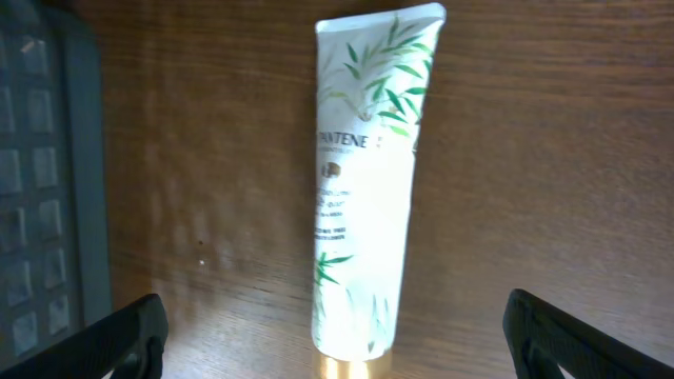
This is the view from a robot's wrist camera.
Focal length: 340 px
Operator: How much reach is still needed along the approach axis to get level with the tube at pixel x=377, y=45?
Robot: 11.3 cm.
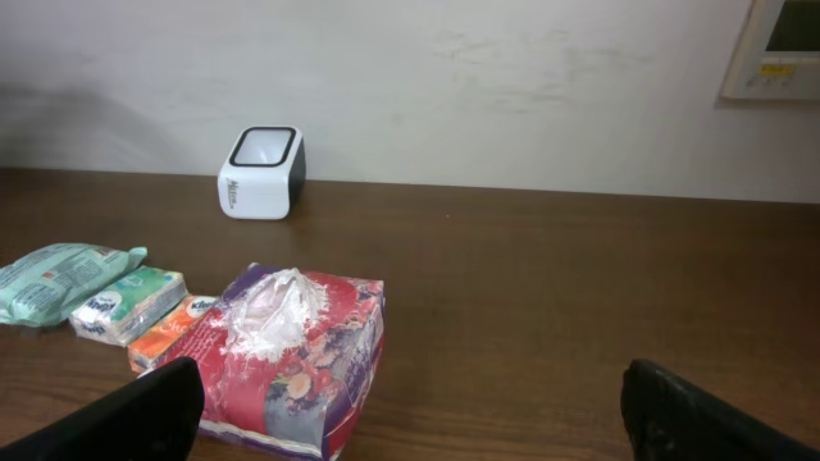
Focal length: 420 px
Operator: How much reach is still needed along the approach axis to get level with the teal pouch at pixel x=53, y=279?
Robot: 22.2 cm.
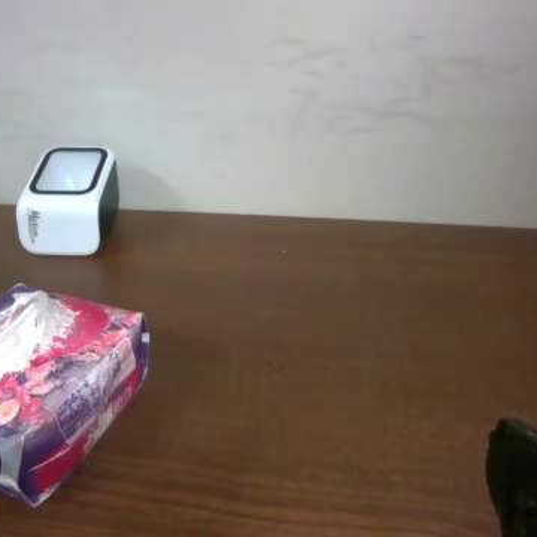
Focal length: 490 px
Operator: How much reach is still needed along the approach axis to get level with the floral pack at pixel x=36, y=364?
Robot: 15.1 cm.
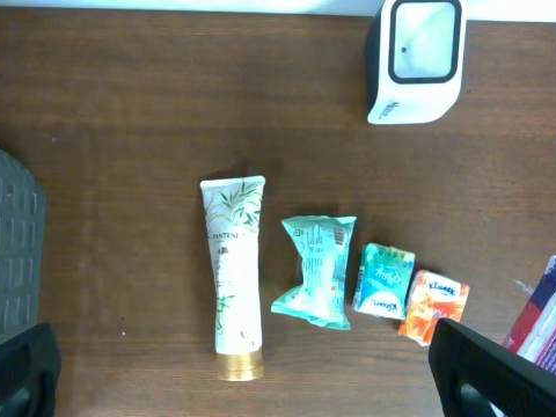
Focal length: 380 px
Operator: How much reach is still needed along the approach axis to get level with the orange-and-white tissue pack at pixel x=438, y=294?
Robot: 25.6 cm.
